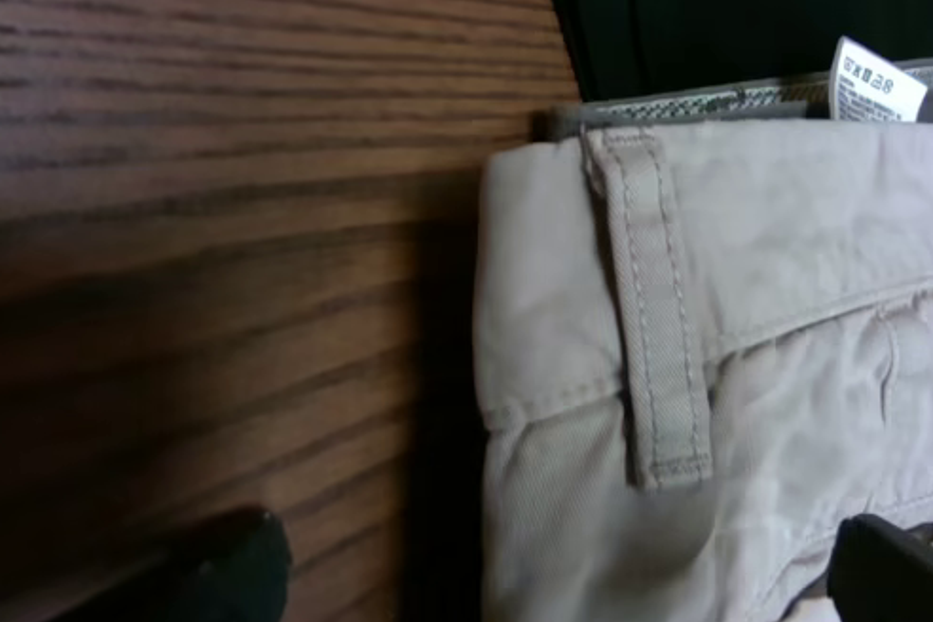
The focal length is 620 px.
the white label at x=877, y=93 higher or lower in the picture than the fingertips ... higher
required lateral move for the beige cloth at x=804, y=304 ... right
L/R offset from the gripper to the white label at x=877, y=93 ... right 8.0cm
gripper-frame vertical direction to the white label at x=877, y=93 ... up
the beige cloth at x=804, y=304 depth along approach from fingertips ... 4.2cm
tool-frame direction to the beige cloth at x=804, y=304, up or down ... up
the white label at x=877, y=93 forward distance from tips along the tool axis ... 9.2cm
